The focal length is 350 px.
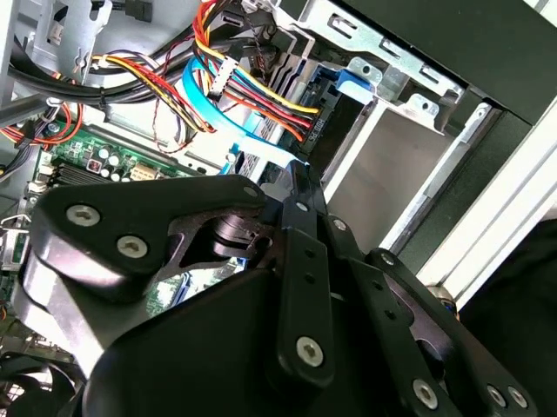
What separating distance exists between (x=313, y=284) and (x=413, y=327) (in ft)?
0.137

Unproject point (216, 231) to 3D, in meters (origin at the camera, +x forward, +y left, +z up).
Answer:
(0.113, 0.020, -0.008)

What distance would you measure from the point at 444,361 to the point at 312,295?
4.4 cm

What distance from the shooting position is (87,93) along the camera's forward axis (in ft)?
0.757

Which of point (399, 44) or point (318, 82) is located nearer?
point (399, 44)

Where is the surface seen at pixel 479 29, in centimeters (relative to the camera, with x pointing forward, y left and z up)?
(13.9, -8.2, 7.2)

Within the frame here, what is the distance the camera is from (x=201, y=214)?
0.095 meters

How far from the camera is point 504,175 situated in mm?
375

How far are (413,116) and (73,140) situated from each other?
26.5 centimetres

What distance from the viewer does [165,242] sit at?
77mm

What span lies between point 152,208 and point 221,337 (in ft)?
0.120

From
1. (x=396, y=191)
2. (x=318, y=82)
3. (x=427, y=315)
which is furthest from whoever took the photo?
(x=396, y=191)

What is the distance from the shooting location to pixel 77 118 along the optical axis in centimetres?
26.6

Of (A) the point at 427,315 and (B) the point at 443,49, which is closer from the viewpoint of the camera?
(A) the point at 427,315

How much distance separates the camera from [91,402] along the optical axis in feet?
0.167

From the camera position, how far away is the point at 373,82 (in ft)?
0.517

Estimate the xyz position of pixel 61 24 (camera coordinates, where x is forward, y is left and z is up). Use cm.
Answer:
(21.6, 13.7, 11.6)

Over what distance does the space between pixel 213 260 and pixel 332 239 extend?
0.041 meters

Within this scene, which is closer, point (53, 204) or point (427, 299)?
point (53, 204)

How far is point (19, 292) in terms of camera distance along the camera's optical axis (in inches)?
3.16

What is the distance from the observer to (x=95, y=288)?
69 millimetres

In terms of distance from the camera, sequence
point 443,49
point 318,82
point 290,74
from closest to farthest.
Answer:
point 443,49 < point 318,82 < point 290,74
